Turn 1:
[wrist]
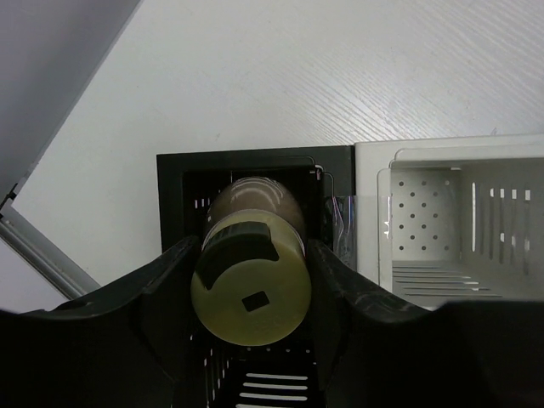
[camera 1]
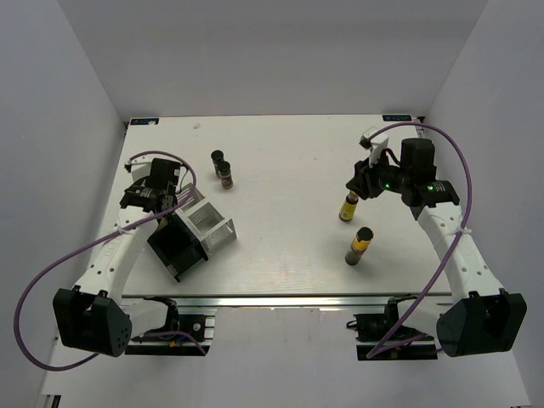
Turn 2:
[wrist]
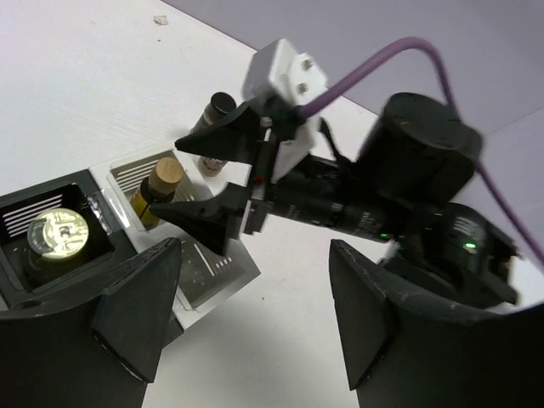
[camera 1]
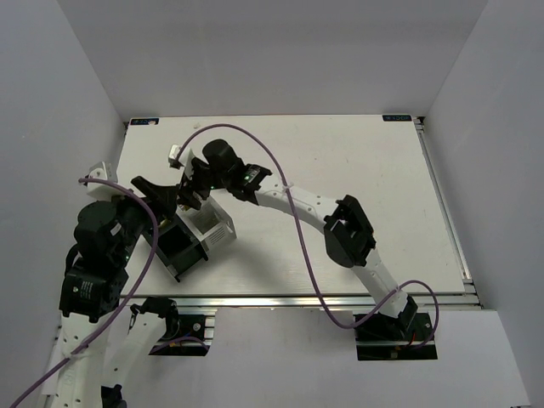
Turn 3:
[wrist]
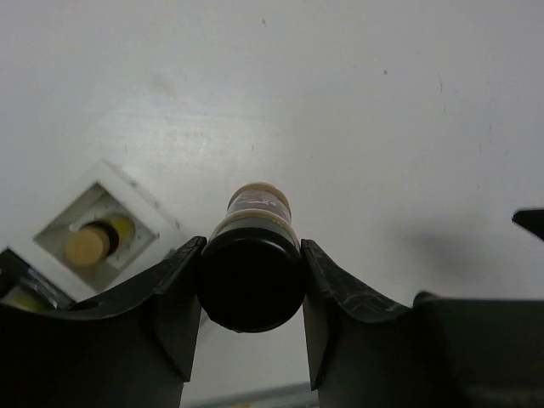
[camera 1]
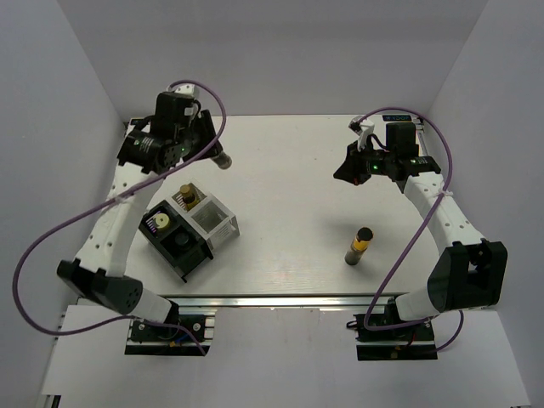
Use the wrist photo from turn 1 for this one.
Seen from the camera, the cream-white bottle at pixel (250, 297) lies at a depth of 0.121m.
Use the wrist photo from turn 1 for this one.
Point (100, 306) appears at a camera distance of 0.073m.
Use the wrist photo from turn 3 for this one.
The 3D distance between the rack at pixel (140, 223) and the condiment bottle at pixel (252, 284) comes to 0.247m.
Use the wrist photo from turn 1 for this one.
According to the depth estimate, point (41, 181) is 0.344m from the camera.
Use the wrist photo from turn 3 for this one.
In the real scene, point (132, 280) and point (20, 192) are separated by 0.393m, point to point.
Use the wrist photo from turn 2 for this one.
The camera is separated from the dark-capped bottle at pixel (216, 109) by 0.477m.
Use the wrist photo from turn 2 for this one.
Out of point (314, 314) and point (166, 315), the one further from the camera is point (314, 314).
